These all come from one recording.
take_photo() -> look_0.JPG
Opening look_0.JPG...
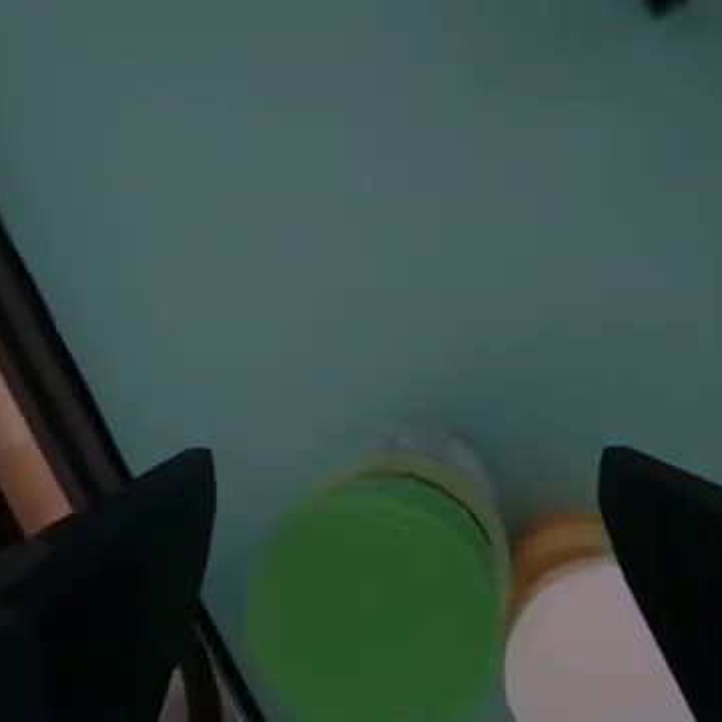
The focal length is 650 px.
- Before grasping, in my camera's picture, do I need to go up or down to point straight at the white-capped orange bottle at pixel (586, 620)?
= down
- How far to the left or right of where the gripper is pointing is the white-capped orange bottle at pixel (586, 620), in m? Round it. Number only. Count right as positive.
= +0.05
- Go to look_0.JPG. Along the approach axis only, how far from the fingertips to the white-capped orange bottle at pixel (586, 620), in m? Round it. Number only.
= 0.03
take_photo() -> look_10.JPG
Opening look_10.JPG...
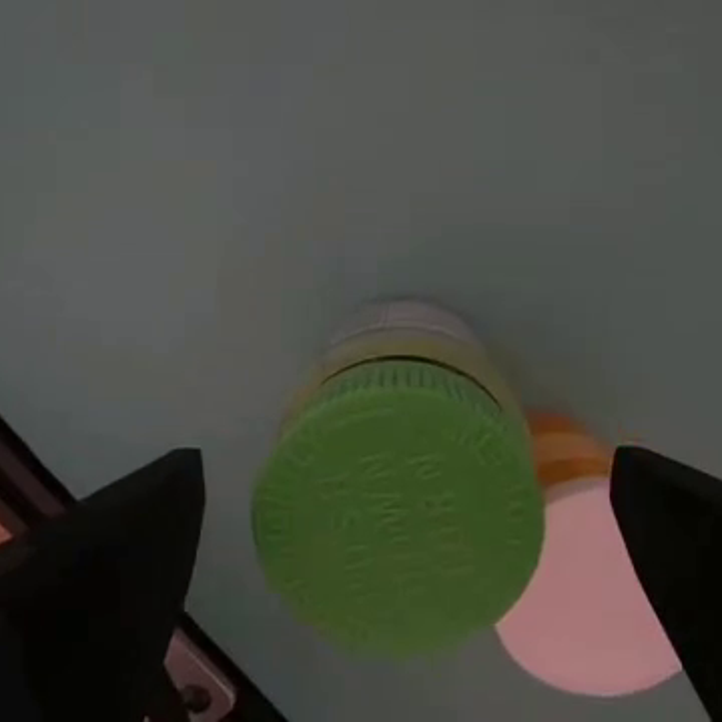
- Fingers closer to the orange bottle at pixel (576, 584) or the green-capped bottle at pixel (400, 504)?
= green-capped bottle
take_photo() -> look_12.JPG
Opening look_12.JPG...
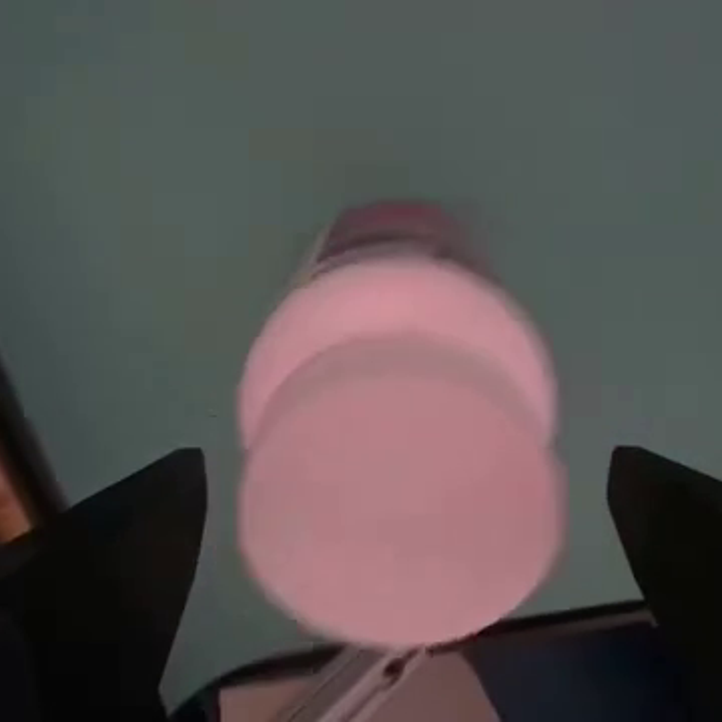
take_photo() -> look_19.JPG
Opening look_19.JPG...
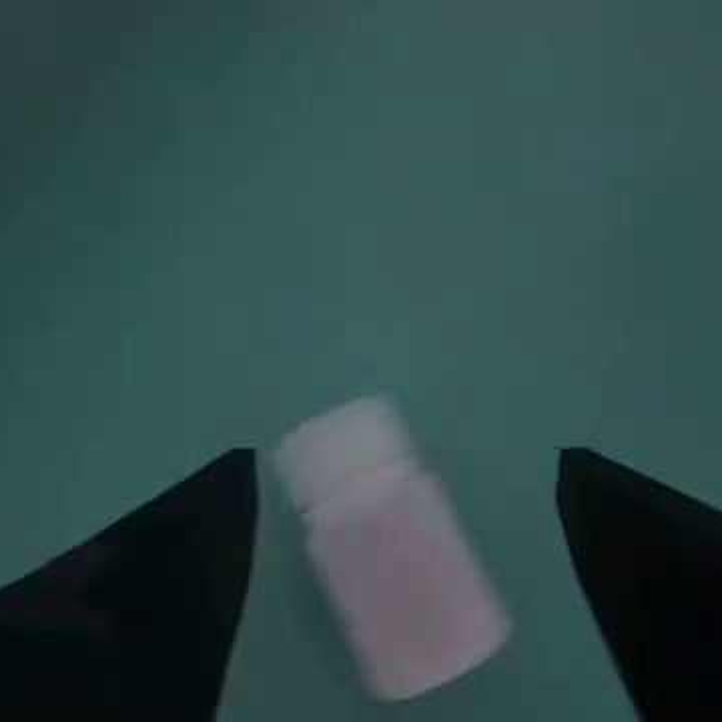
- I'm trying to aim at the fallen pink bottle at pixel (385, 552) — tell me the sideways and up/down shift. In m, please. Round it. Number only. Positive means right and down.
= +0.00, +0.03
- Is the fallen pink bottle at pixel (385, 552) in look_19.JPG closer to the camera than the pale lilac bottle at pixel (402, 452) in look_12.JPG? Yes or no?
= no
